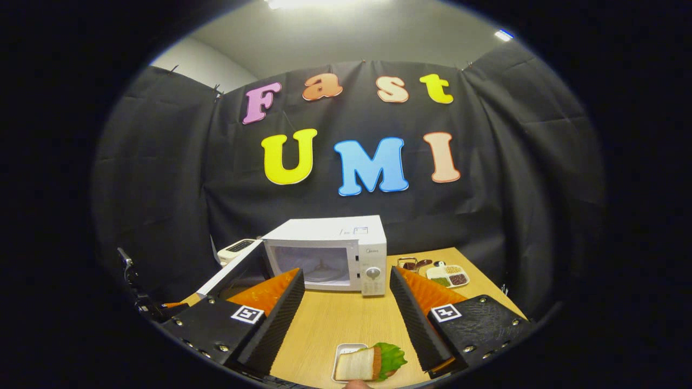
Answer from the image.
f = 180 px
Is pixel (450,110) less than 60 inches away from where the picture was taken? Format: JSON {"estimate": true}
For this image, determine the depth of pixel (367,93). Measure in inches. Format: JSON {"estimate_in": 32.2}
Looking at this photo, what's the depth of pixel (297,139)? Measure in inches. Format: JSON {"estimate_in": 33.3}
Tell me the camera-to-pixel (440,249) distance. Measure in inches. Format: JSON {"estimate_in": 30.7}
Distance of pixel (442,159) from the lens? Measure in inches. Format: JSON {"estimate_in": 30.9}
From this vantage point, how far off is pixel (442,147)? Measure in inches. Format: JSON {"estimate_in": 30.9}
